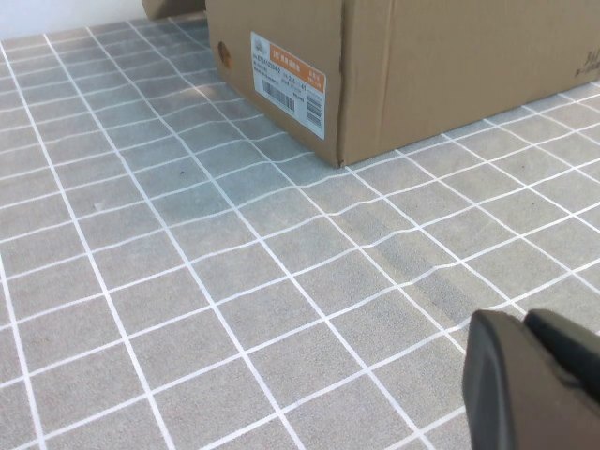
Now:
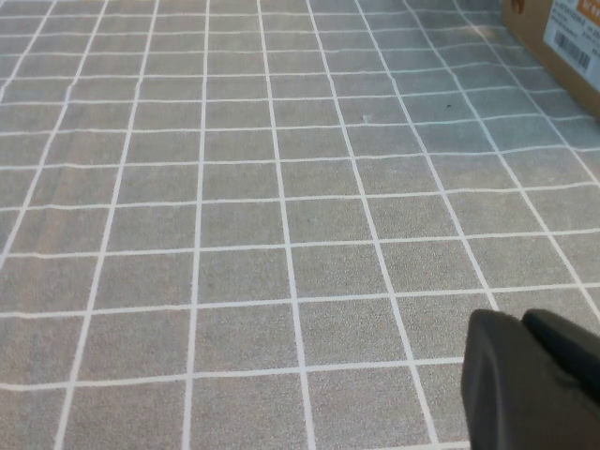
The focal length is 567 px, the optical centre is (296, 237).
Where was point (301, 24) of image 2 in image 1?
[16, 120]
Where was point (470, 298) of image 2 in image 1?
[227, 368]
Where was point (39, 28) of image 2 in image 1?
out of view
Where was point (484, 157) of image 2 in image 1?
[222, 216]
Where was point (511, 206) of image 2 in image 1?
[253, 259]
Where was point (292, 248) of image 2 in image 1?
[32, 378]
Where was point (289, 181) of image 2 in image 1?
[19, 300]
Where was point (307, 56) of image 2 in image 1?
[25, 153]
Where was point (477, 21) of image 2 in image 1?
[197, 81]
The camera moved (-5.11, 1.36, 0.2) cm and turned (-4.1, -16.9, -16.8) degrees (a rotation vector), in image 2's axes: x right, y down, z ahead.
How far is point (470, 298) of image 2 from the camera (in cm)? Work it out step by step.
In image 1: (227, 368)
Lens distortion: small
With the camera's turn undone = (227, 368) rotated by (4.1, 16.9, 16.8) degrees = (364, 325)
Disparity in x = 364 - 470 = -106 px
Pixels from centre = 364 - 296 = 68 px
Depth = (focal length * move right - pixels from centre * move ahead) / disparity = (567 * (-5.11) - 68 * 0.2) / (-106) = (-2897.37 - 13.6) / (-106) = -2910.97 / (-106) = 27.5 cm
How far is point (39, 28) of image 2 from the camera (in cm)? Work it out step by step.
In image 1: out of view, so can't triangulate
Estimated depth: about 50.3 cm
